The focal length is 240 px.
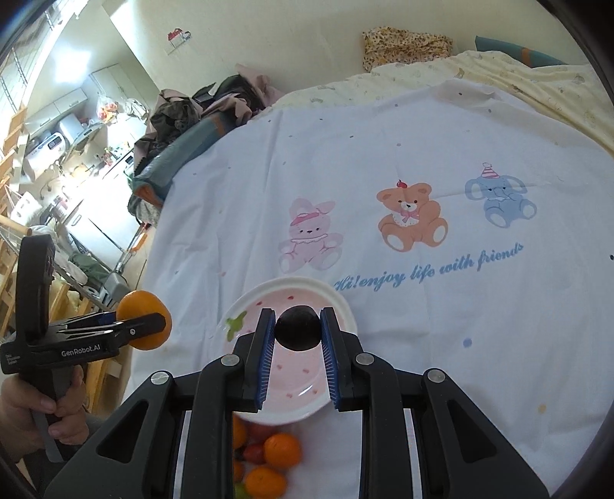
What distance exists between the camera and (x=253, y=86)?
3.336ft

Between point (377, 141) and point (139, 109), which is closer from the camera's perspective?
point (377, 141)

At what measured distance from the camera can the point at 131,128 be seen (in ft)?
6.84

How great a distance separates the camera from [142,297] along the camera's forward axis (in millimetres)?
190

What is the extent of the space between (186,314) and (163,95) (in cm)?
104.1

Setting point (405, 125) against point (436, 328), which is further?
point (405, 125)

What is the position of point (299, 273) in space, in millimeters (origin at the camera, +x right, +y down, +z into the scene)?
(3, 27, 350)

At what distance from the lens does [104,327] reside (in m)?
0.13

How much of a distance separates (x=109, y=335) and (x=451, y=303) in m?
0.32

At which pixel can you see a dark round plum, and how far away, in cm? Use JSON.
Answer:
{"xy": [298, 328], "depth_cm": 11.3}

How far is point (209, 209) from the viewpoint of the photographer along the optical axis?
1.711 feet

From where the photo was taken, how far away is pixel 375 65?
1023mm

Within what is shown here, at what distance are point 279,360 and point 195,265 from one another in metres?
0.26

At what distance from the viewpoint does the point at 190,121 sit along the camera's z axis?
27.48 inches

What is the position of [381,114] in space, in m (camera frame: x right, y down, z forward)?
(0.232, -0.390, 0.542)

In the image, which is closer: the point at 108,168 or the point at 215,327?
the point at 215,327

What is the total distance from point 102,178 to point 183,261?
251.0 cm

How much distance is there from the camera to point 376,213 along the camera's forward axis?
345mm
